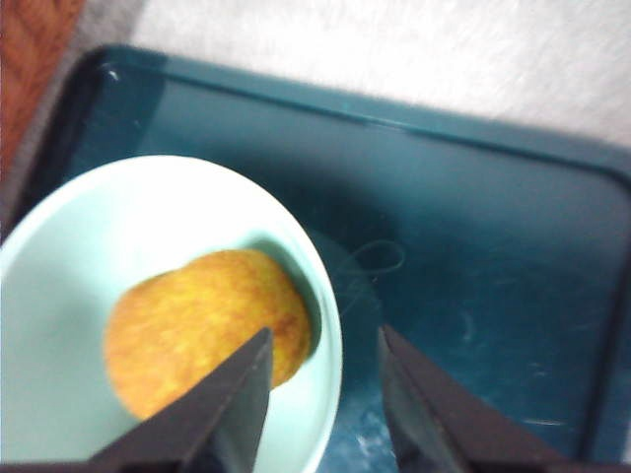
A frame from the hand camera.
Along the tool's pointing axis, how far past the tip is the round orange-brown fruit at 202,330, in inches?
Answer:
0.5 inches
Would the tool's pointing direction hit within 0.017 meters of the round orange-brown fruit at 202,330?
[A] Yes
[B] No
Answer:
[B] No
